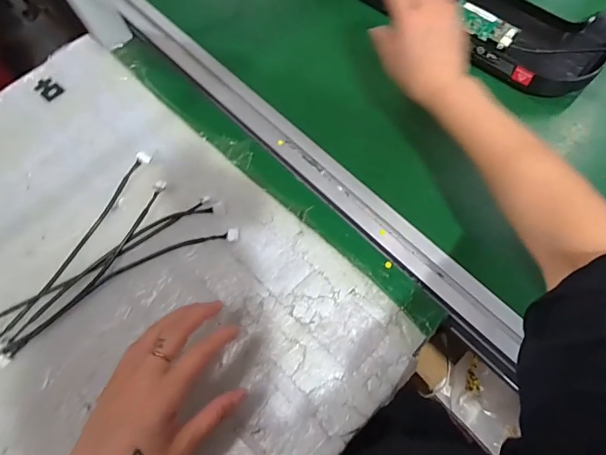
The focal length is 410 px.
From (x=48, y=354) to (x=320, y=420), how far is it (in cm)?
26.5

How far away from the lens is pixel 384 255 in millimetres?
439

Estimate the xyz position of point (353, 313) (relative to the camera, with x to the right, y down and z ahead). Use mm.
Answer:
(53, 84, 412)

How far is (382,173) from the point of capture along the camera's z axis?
591mm

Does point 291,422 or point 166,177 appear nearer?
point 291,422

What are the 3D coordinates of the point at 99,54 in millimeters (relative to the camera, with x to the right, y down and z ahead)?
(-275, -238, 572)

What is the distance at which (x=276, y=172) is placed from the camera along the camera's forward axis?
1.586 feet

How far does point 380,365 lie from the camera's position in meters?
0.394

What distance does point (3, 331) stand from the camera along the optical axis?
1.409 feet

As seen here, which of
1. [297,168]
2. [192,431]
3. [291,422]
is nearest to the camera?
[192,431]

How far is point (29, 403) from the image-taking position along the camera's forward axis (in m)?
0.410

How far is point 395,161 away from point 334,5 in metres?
0.252

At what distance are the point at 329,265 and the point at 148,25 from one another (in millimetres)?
432

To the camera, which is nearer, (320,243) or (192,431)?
(192,431)

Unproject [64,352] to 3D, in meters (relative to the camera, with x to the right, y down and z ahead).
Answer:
(-0.223, 0.116, 0.425)

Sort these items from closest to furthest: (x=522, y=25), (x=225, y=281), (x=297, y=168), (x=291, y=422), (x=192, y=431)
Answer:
(x=192, y=431), (x=291, y=422), (x=225, y=281), (x=297, y=168), (x=522, y=25)

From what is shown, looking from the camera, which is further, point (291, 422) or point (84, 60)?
point (84, 60)

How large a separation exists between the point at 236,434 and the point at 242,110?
0.363m

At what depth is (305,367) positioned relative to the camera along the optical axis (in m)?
0.400

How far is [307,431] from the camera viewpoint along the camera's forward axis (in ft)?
1.248

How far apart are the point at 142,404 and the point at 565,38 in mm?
666

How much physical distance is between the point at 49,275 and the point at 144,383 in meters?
0.206

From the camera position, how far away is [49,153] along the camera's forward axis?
51.5 centimetres
